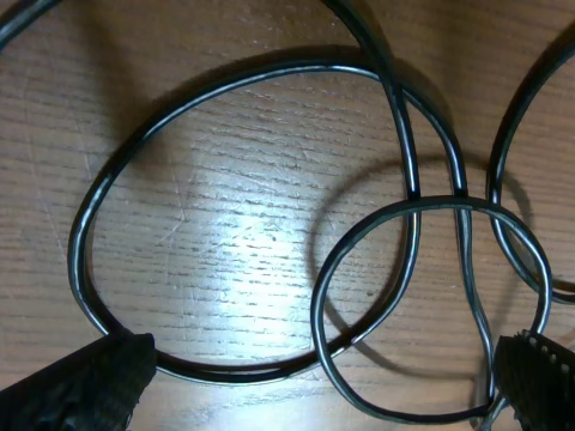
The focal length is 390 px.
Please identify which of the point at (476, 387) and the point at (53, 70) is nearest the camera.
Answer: point at (53, 70)
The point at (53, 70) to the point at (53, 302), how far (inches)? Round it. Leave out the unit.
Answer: 3
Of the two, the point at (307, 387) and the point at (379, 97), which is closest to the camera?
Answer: point at (379, 97)
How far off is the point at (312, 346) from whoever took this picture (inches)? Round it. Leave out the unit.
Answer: 7
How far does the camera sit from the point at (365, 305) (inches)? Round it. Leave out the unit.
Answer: 6
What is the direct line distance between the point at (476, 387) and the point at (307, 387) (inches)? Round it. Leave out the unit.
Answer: 4
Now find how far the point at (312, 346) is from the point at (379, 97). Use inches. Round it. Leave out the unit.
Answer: 4
